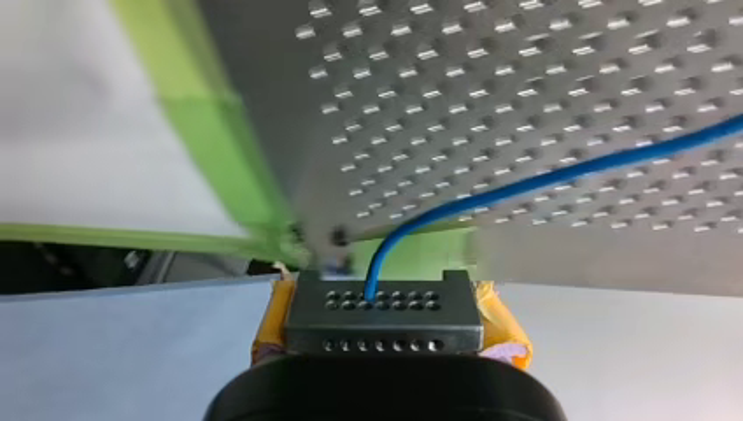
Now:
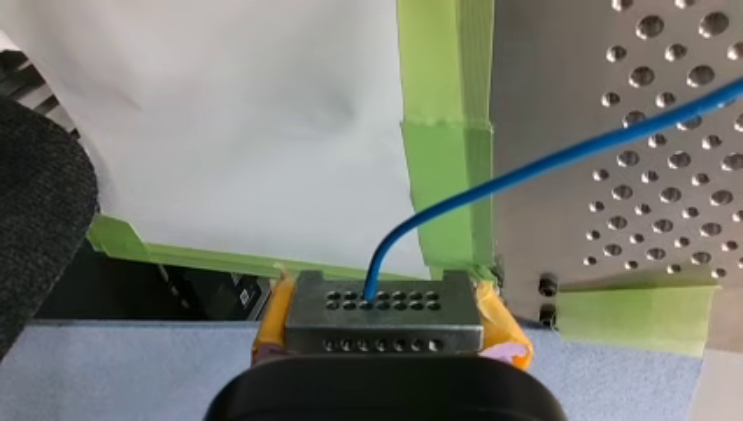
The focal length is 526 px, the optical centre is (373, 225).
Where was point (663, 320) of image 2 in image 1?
[433, 259]
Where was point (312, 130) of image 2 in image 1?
[83, 106]
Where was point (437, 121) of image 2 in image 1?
[190, 96]
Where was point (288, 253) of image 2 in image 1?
[108, 222]
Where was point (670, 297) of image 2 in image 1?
[435, 239]
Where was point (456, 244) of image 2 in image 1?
[254, 206]
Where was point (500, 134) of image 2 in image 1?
[249, 105]
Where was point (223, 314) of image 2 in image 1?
[110, 278]
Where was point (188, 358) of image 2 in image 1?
[26, 330]
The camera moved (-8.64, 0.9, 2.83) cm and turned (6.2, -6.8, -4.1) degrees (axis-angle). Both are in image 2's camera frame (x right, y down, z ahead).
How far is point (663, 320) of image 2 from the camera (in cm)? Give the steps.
In image 1: (433, 259)
Lens distortion: small
With the camera's turn undone = (433, 259) rotated by (-6.2, 6.8, 4.1) degrees = (494, 325)
Parallax in x = 494 - 663 = -169 px
Pixels from centre = 494 - 373 = 121 px
Depth = (focal length · move right - pixels from centre · move ahead) / parallax = (526 · (-8.64) - 121 · 2.83) / (-169) = (-4544.64 - 342.43) / (-169) = -4887.07 / (-169) = 28.9 cm
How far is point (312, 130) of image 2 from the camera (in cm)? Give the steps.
In image 1: (83, 106)
Lens distortion: small
With the camera's turn undone = (83, 106) rotated by (-6.2, 6.8, 4.1) degrees = (171, 153)
Parallax in x = 171 - 312 = -141 px
Pixels from centre = 171 - 373 = -202 px
Depth = (focal length · move right - pixels from centre · move ahead) / parallax = (526 · (-8.64) - (-202) · 2.83) / (-141) = (-4544.64 - (-571.66)) / (-141) = -3972.98 / (-141) = 28.2 cm
